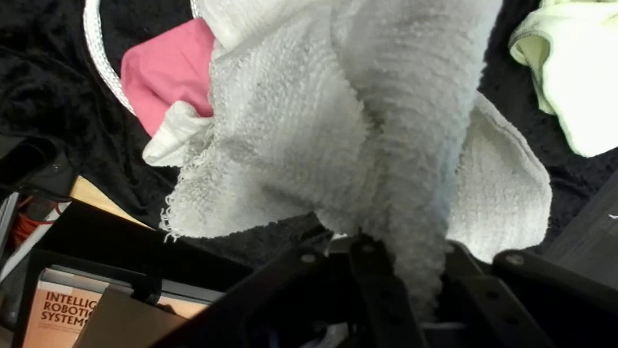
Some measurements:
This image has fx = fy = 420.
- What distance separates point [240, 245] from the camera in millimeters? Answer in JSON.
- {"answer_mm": 485}
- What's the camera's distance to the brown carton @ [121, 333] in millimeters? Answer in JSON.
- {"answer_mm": 791}
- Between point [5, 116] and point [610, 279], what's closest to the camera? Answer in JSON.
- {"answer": "point [5, 116]"}
